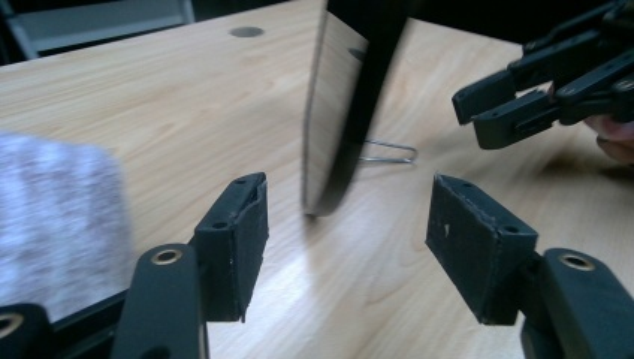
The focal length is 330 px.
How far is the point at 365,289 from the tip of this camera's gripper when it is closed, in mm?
77

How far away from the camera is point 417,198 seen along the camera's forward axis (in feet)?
0.735

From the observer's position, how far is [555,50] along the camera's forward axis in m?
0.206

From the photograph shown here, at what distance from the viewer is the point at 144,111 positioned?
29.6 centimetres

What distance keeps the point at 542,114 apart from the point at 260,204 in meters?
0.170

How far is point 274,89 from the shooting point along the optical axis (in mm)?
340

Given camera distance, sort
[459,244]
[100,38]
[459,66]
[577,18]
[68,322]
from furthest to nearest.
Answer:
[100,38] → [459,66] → [577,18] → [459,244] → [68,322]

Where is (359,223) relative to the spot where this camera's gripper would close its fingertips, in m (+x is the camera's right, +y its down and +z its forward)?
(0.017, 0.020, 0.091)

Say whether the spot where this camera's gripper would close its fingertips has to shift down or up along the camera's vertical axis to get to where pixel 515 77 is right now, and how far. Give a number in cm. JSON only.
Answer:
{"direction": "up", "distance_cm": 7.6}

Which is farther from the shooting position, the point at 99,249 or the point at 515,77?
the point at 515,77

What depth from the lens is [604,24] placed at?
0.194m

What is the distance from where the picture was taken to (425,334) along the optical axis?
15.4cm

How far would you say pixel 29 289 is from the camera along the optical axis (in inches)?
4.53

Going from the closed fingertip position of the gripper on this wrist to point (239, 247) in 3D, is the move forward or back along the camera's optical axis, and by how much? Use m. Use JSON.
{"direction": "back", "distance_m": 0.038}

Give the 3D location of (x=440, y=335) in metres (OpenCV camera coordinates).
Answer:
(0.059, 0.074, 0.154)

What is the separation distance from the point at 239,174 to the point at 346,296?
0.118 meters

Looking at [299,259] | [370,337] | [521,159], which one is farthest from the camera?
[521,159]

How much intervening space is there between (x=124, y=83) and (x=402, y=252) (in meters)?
0.326

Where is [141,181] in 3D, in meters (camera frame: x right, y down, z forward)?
(-0.123, 0.001, 0.226)

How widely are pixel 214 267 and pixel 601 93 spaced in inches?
8.14

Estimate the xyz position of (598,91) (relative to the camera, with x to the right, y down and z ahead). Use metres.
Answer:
(0.149, -0.047, 0.170)

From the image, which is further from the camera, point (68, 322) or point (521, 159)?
point (521, 159)

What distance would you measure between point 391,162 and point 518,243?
187mm

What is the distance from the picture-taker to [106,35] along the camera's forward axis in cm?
154.7

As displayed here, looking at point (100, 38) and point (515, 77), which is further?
point (100, 38)

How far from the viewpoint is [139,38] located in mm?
439

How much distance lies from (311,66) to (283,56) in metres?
0.048
